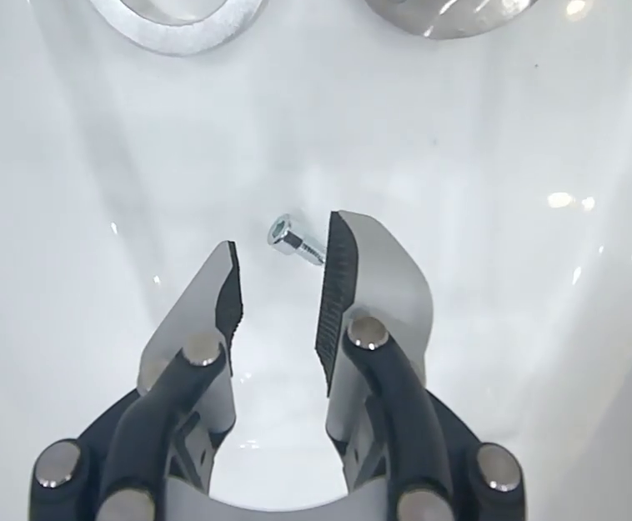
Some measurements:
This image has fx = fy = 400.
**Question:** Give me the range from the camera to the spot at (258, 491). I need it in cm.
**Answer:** 27.2 cm

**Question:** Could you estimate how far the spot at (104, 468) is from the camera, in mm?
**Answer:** 67 mm

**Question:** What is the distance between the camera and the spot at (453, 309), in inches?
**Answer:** 7.0 in

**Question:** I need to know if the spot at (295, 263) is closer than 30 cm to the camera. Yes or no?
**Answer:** Yes

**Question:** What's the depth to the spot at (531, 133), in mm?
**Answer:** 129 mm

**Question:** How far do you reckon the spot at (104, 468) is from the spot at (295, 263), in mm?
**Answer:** 105 mm

